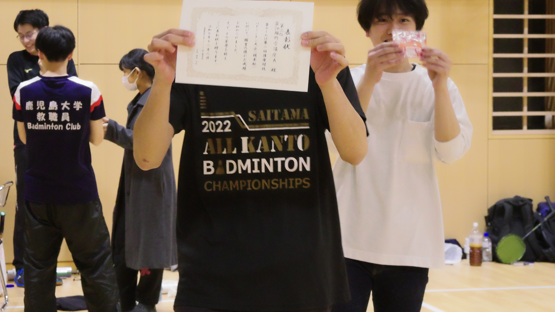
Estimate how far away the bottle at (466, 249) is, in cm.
996.0
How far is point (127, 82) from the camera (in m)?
7.755
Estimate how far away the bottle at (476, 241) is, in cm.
971.0
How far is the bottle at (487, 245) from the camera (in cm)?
990.0
